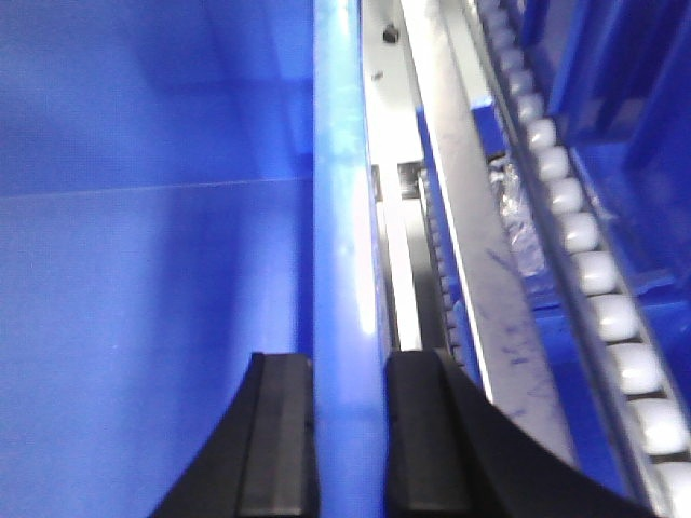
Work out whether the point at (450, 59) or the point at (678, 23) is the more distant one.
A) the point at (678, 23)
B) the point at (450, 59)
B)
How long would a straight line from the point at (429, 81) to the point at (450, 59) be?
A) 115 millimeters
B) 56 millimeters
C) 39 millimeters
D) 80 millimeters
B)
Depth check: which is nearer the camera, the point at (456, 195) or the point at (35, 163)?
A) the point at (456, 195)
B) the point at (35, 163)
B)
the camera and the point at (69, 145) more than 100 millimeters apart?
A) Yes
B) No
A)
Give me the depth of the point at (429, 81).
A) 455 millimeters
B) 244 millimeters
A)
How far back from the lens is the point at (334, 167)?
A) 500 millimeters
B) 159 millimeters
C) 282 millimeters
B)
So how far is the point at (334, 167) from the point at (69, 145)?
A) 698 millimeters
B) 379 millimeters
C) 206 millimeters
C)
